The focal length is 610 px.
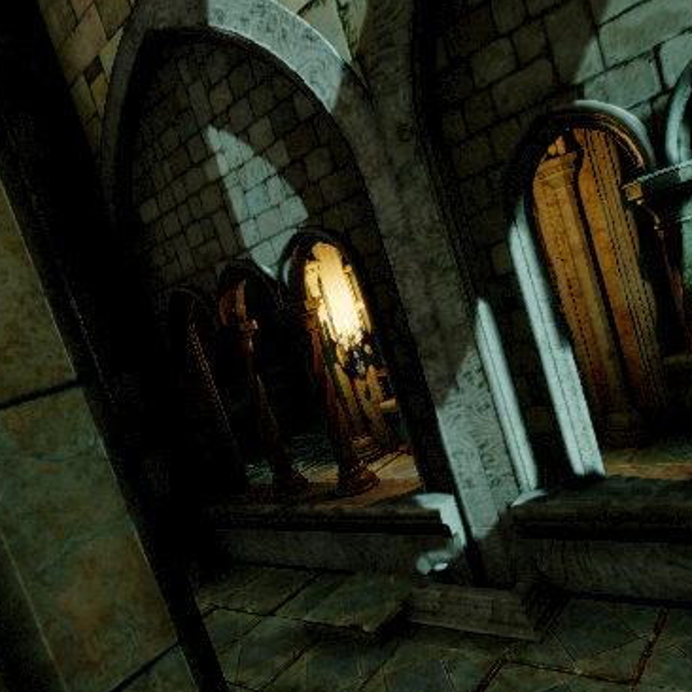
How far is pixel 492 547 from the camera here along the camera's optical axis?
4.65 meters

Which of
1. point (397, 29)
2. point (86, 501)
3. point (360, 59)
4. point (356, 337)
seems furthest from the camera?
point (356, 337)

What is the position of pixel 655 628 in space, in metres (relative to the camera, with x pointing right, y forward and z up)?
(1.88, 3.60, -1.74)

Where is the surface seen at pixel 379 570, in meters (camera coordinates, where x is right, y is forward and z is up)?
(0.30, 5.37, -2.06)

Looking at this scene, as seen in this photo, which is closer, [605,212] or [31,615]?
[31,615]

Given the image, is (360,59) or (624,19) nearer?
(624,19)

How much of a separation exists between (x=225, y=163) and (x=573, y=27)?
3132 millimetres

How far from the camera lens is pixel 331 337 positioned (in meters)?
9.35

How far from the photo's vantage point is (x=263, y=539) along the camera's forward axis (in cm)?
639

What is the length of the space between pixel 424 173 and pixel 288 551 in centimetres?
401

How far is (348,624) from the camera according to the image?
4.48 meters

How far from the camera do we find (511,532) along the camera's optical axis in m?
4.51

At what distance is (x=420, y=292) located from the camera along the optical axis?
4494 millimetres

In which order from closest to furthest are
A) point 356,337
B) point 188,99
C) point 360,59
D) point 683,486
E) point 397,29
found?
point 683,486, point 397,29, point 360,59, point 188,99, point 356,337

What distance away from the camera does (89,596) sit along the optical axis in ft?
6.10

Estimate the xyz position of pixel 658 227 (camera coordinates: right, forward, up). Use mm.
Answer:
(1757, 3488, 645)

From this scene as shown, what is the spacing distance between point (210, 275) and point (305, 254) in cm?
132

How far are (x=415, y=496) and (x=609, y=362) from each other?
122 inches

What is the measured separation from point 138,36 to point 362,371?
208 inches

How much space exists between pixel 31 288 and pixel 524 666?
137 inches

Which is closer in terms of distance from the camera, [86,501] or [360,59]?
[86,501]

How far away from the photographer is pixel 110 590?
191 centimetres

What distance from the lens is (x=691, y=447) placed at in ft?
20.4
